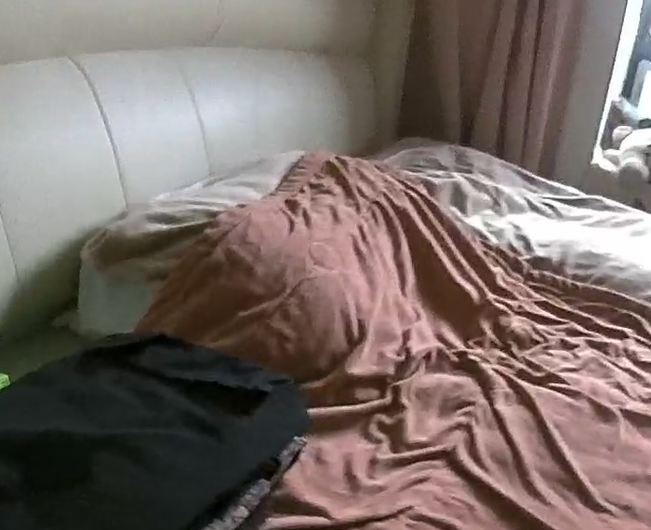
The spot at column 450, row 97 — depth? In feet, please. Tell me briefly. About 5.4 feet from the camera.
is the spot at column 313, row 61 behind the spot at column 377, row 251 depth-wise Yes.
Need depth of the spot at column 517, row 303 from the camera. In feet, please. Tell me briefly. Close to 3.1 feet.
